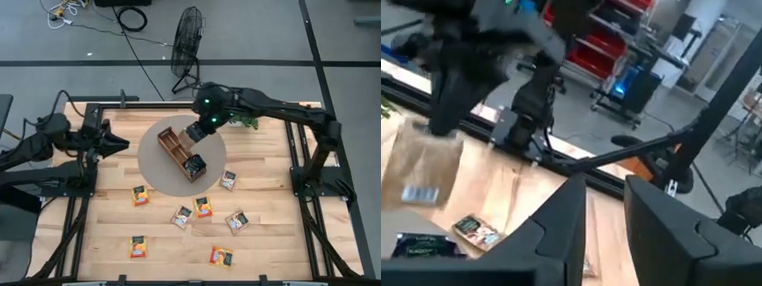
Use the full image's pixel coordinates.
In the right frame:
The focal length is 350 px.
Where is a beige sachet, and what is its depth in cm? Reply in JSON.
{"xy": [421, 169], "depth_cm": 28.7}
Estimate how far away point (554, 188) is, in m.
0.758
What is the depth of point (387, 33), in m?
3.198
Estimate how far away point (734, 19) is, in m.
4.789
